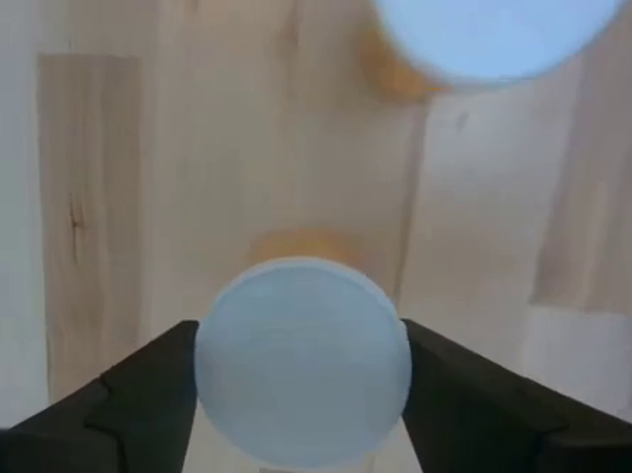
**Question:** Give me the width of the white cap seen at 301,335, please. A rough figure will do. Reply in plain English.
**Answer:** Around 4 cm across.

**Question:** Tell me how far into the scene the white cap seen at 301,335 sits, measured from the camera. A rough figure will do. Reply in plain English.
**Answer:** It's about 9 cm away.

